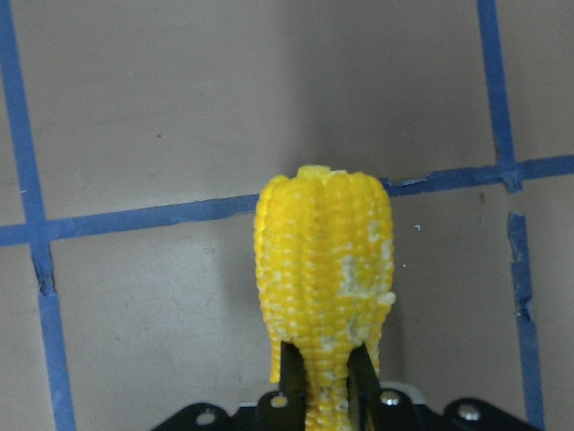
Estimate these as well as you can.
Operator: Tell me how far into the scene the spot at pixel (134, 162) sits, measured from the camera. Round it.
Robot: 22cm.
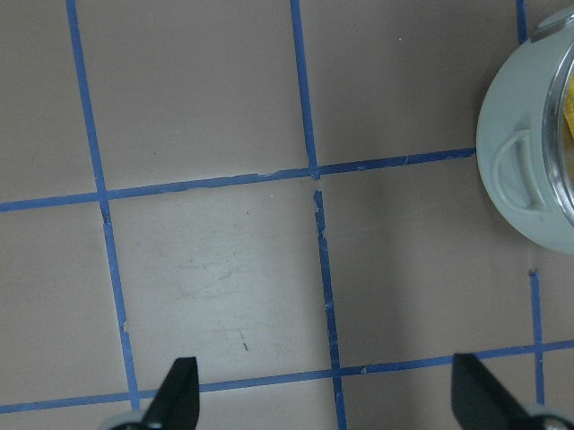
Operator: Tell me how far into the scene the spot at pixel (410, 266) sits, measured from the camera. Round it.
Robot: 48cm.
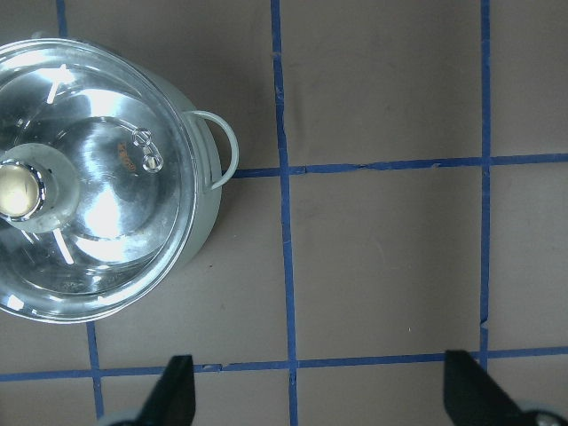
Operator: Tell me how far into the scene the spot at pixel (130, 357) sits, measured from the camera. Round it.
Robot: 51cm.
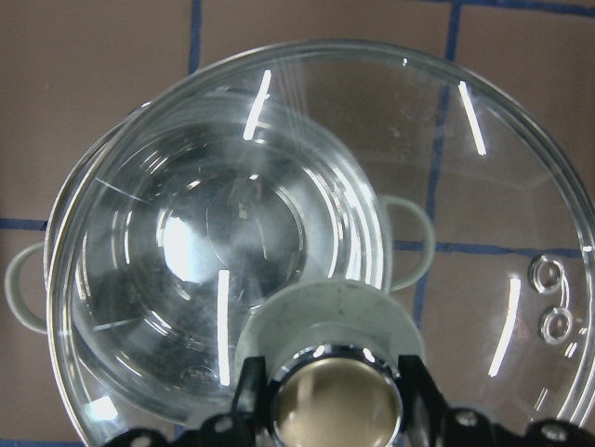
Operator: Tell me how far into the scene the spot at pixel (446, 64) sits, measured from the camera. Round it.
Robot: 19cm.
